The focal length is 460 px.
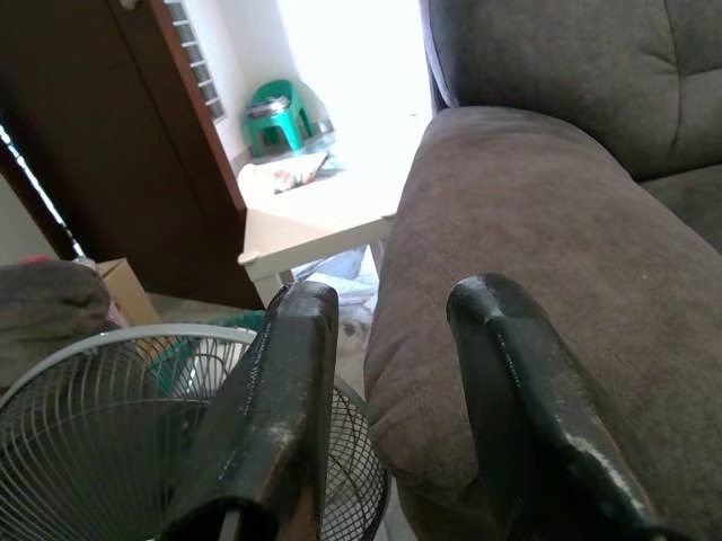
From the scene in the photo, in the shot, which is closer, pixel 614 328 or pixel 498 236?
pixel 614 328

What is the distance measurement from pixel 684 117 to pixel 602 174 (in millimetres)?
298

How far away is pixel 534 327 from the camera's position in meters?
0.073

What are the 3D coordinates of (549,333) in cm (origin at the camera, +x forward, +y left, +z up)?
(7.2, -3.0, -1.0)

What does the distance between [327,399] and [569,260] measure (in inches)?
9.43

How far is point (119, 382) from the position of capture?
1.129ft

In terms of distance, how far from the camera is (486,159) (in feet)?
1.489

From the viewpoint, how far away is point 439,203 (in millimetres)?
392

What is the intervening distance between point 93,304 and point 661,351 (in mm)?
544

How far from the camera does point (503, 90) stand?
0.642 m

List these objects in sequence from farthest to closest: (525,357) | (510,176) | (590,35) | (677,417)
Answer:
(590,35), (510,176), (677,417), (525,357)

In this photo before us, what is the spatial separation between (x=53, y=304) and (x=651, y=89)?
2.529 feet

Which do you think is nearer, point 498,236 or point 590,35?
point 498,236

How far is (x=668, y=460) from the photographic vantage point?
200 mm

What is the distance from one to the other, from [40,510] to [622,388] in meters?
0.401

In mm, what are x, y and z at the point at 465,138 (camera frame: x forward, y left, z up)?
(555, -123, 160)

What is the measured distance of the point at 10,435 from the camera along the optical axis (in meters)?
0.341

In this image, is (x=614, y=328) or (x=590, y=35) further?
(x=590, y=35)

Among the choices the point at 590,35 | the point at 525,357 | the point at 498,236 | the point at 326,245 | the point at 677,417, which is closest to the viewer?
the point at 525,357

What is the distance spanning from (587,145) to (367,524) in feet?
1.615

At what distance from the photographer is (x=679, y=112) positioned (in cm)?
60.1

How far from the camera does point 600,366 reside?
0.700 feet

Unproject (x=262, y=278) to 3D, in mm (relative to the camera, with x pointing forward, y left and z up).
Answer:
(924, 209, -22)
